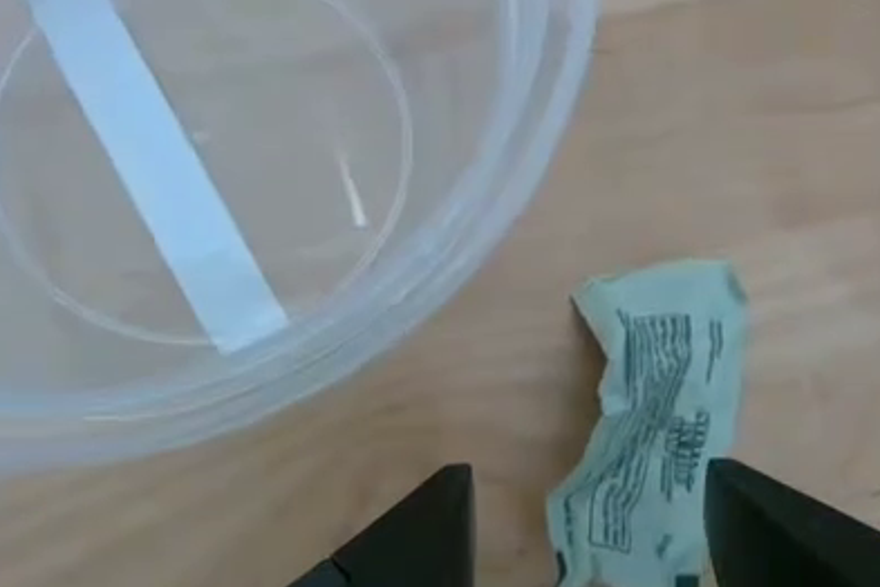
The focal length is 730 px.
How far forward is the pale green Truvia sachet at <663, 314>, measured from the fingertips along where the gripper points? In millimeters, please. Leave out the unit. 18
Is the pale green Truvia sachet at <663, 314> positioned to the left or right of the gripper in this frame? right
